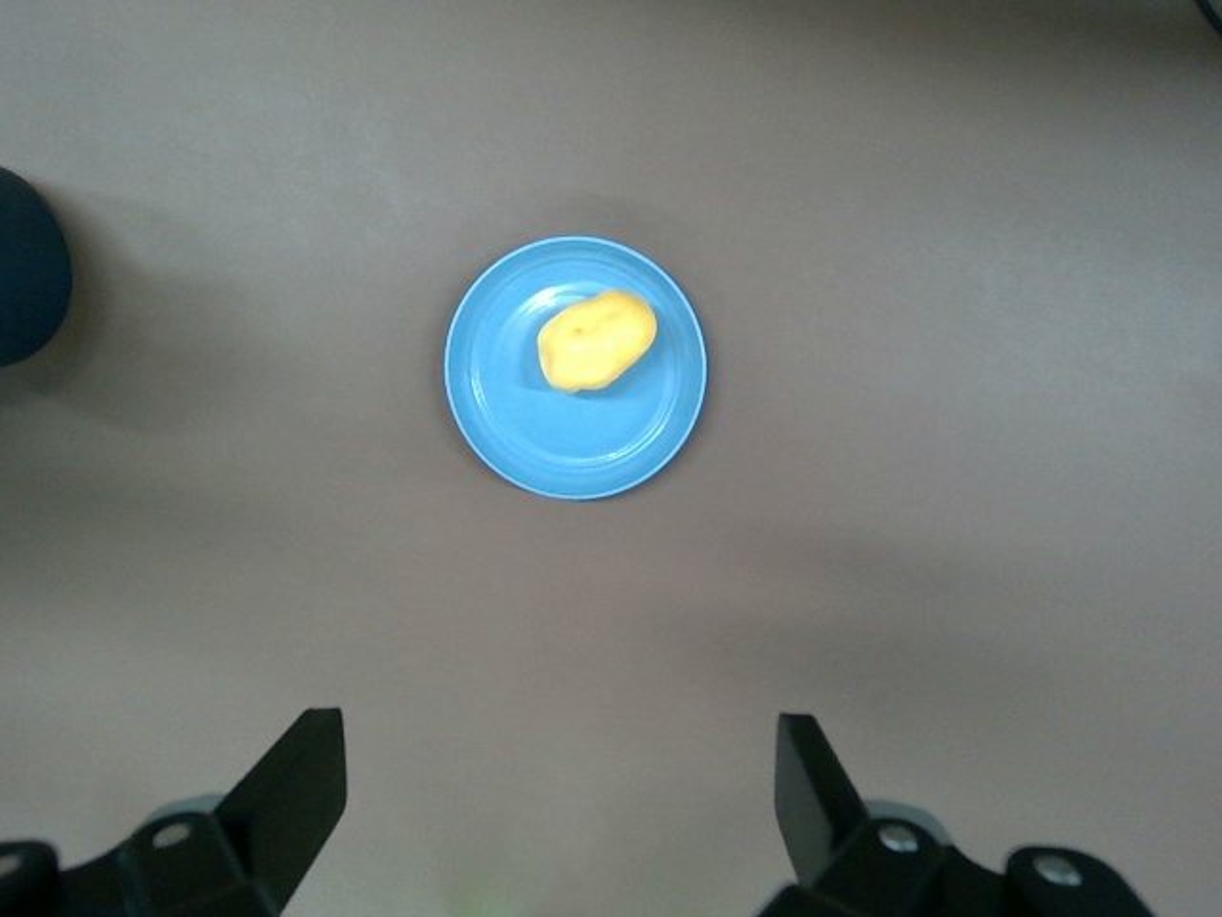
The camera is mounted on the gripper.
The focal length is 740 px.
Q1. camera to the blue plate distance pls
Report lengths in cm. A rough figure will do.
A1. 58

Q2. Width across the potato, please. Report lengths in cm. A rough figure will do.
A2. 6

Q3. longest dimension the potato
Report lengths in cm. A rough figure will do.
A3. 9

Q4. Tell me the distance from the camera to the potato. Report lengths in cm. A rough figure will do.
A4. 52

